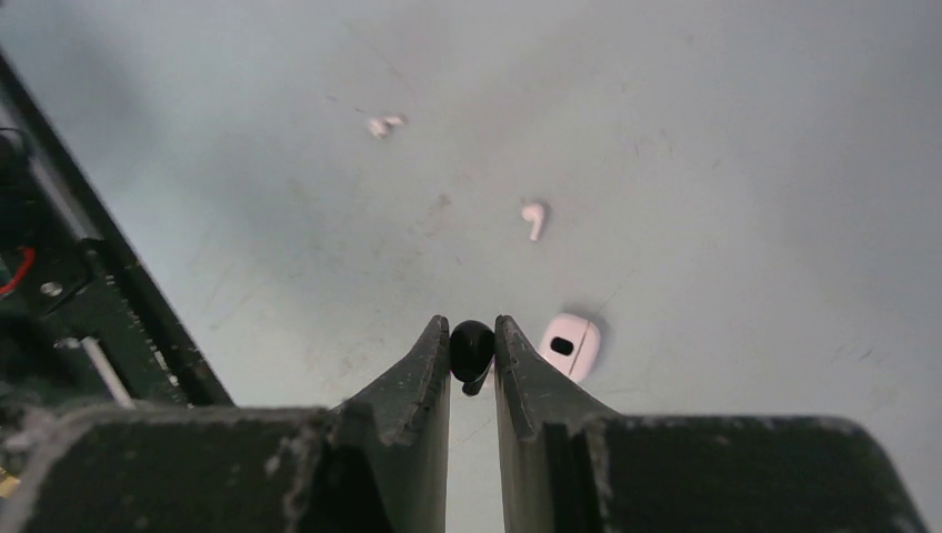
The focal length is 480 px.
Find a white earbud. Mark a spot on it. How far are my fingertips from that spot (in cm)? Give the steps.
Where the fingertips would meet: pixel (472, 324), depth ≈ 14.9 cm
White earbud: pixel (534, 213), depth ≈ 41.3 cm
Ahead = object depth - fingertip depth = 41.3 - 14.9 = 26.4 cm
Right of the fingertips ≈ 5.2 cm
Down from the fingertips ≈ -6.4 cm
Distance = √(ahead² + right² + down²) = √(26.4² + 5.2² + (-6.4)²) = 27.7 cm
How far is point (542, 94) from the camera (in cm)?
43.2
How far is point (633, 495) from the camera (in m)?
0.031
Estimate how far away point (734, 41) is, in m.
0.415
